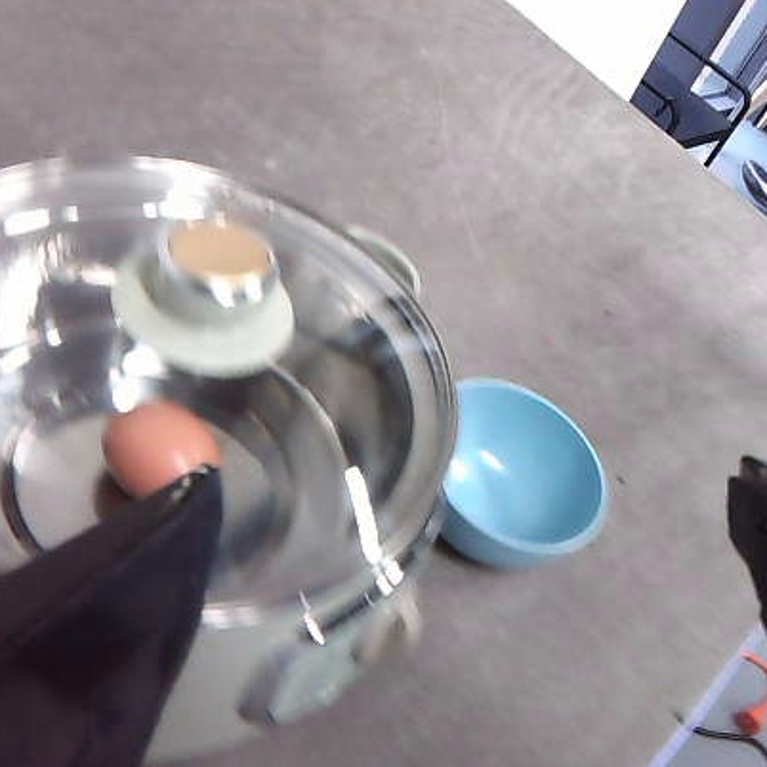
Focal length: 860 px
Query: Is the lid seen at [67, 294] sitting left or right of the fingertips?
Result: left
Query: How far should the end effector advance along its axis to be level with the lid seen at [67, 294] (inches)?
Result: 11.0
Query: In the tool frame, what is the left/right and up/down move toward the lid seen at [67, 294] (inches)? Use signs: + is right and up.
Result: (-7.7, -2.6)
